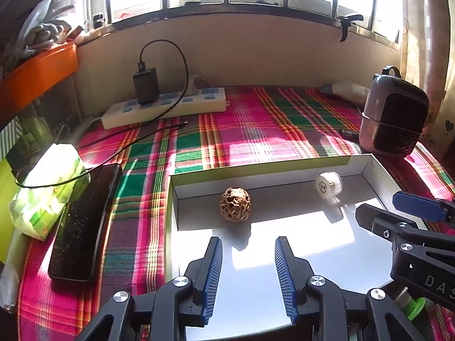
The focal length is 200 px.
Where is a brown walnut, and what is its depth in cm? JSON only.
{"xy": [235, 205], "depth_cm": 17.7}
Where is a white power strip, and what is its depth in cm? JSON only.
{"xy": [163, 106], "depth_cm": 32.6}
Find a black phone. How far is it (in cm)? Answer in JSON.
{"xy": [83, 220], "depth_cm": 16.8}
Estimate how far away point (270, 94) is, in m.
0.43
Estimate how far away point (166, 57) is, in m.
0.36
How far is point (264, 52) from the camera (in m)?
0.41
